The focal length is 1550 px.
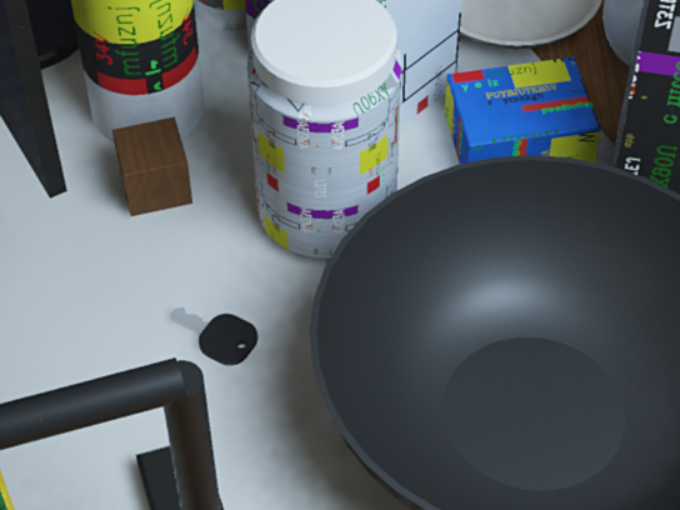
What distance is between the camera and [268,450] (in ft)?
2.262

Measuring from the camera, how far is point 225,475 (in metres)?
0.682

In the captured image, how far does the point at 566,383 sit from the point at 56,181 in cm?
24.7

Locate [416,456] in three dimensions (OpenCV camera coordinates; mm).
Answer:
(33, 88, 675)

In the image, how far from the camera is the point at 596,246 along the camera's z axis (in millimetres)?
722

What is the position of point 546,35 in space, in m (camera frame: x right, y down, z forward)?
(0.112, -0.119, 0.843)

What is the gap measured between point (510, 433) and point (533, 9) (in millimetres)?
273

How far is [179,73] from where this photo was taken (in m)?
0.771

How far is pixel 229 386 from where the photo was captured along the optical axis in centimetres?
71.0

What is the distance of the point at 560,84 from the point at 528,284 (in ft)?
0.383

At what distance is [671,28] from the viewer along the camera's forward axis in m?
0.650

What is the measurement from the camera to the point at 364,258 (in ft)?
2.277

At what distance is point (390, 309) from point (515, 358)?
62 mm

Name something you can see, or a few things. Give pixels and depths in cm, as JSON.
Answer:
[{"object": "block", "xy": [153, 166], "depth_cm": 75.1}]

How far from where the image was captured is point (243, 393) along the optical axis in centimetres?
70.8
